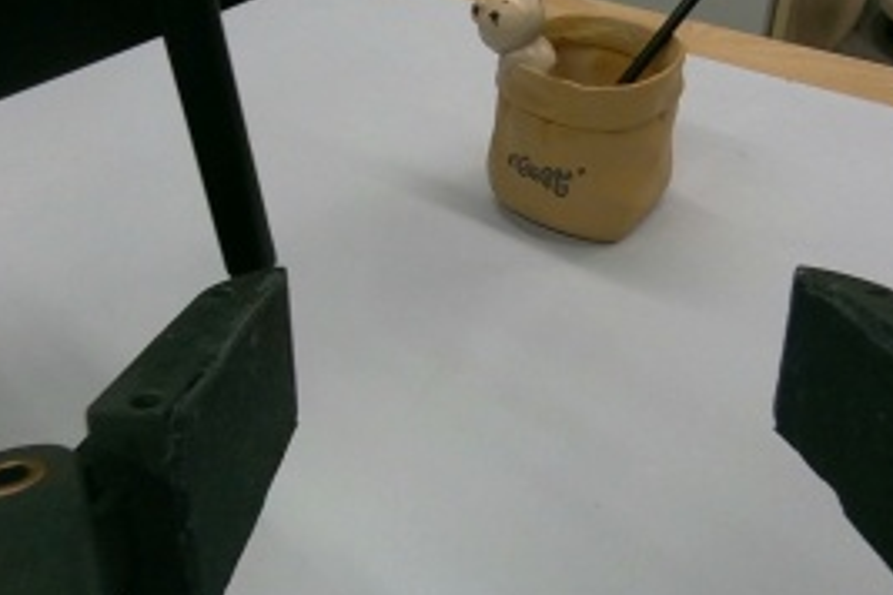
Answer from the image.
Measured across, the tan cup comes to 7.3 centimeters.
